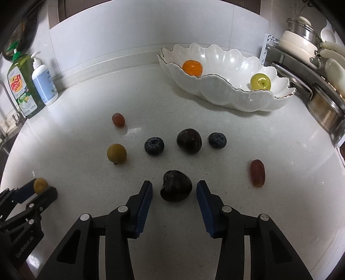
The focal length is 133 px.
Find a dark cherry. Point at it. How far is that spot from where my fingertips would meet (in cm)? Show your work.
Where the fingertips would meet: at (175, 184), depth ≈ 12.9 cm
Dark cherry: at (175, 189), depth ≈ 10.6 cm
Ahead = object depth − fingertip depth = 10.6 − 12.9 = -2.3 cm
Right of the fingertips ≈ 0.0 cm
Down from the fingertips ≈ -0.3 cm
Distance = √(ahead² + right² + down²) = √((-2.3)² + 0.0² + (-0.3)²) = 2.3 cm
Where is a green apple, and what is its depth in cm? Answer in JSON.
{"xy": [260, 82], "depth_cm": 20.3}
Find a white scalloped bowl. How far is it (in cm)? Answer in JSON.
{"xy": [215, 92], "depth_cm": 15.2}
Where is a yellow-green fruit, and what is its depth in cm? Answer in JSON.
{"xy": [116, 152], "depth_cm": 13.1}
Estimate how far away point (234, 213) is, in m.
0.069
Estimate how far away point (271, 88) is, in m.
0.218
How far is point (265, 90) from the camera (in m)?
0.115
